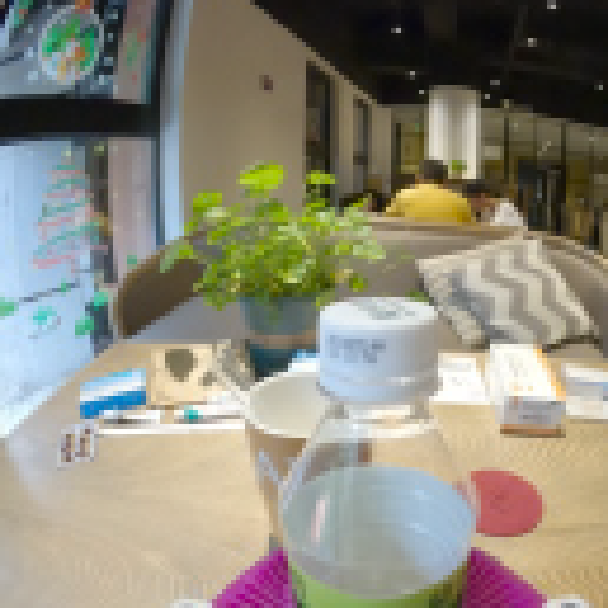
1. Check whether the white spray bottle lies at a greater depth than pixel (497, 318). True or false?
not in the image
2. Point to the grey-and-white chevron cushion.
(511, 294)
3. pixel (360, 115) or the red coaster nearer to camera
red coaster
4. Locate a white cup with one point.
(294, 421)
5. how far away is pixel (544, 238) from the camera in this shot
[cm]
142.7
